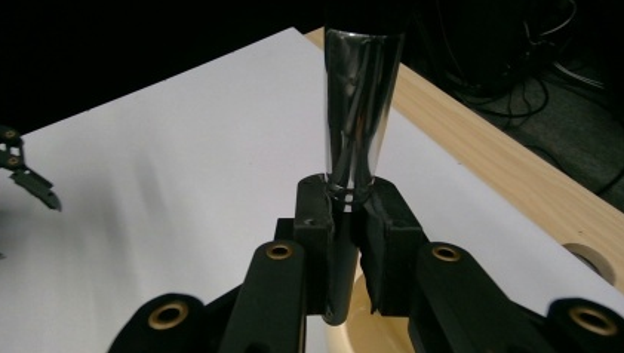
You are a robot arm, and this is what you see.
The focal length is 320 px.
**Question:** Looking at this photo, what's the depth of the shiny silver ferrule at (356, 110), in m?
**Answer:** ~0.073 m.

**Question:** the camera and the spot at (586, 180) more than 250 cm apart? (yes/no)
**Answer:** No.

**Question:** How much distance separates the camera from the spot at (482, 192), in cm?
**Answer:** ~34.5 cm.

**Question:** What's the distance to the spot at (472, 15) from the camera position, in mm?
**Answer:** ~1212 mm.

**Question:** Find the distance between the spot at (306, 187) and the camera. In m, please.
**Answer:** ~0.094 m.

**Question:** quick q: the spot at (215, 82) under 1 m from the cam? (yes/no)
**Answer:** Yes.

